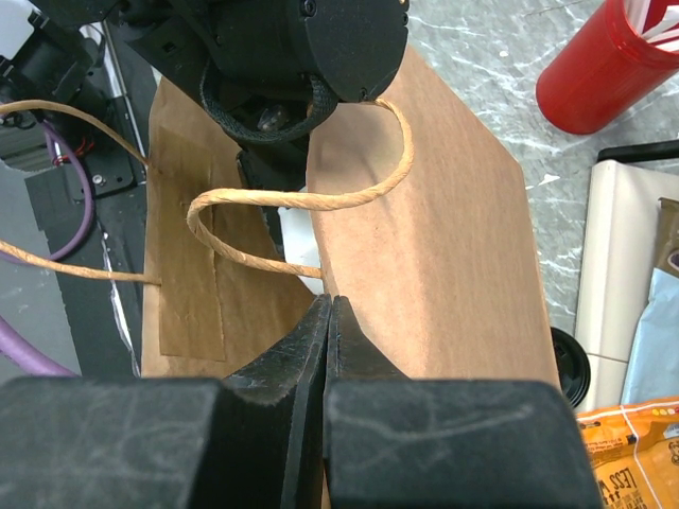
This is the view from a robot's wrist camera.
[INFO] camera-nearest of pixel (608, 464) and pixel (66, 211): pixel (608, 464)
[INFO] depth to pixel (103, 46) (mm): 510
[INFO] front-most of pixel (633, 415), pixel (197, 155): pixel (197, 155)
